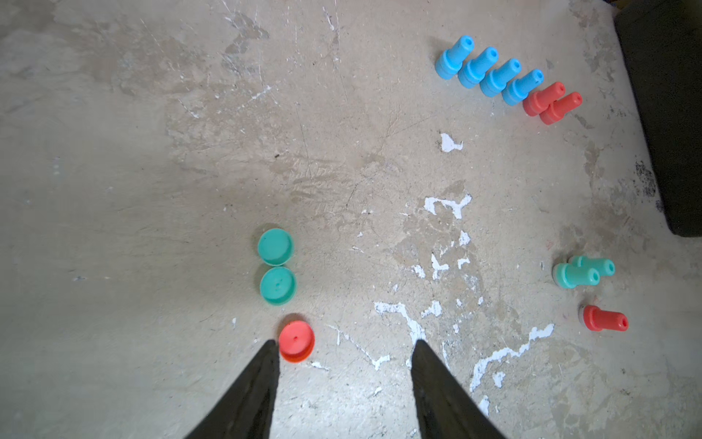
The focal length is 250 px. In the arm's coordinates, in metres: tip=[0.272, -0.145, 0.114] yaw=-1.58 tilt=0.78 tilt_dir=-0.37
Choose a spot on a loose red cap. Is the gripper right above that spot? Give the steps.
Loose red cap: at (296, 340)
Spot straight below the gripper: (304, 319)
Offset right in the picture ≈ -0.005 m
Offset up in the picture ≈ -0.014 m
Picture right, in the arm's axes = (cos(yaw), sin(yaw)) = (cos(-1.58), sin(-1.58)) = (-0.009, -1.000)
Picture up, in the arm's axes = (-sin(yaw), cos(yaw)) = (1.000, -0.009)
Move = offset right × picture right + offset up × picture up = -0.005 × (-0.009, -1.000) + (-0.014) × (1.000, -0.009) = (-0.014, 0.005) m
New position = tip + move = (0.272, -0.145) + (-0.014, 0.005) = (0.258, -0.140) m
Length of the move = √((-0.014)² + 0.005²) = 0.015 m
Lined up (within 0.02 m)? 0.015 < 0.02, so yes
